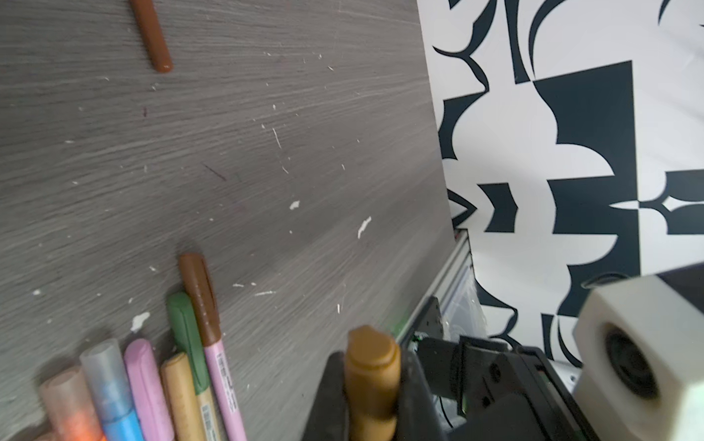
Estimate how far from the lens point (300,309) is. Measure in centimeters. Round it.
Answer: Estimated at 31cm.
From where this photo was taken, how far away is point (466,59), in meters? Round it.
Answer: It's about 0.58m away.
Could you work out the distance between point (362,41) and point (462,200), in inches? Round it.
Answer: That's roughly 16in.
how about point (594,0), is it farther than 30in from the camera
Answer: Nope
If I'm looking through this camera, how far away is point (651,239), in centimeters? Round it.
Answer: The depth is 53cm.
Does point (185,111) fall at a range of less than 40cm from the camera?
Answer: Yep
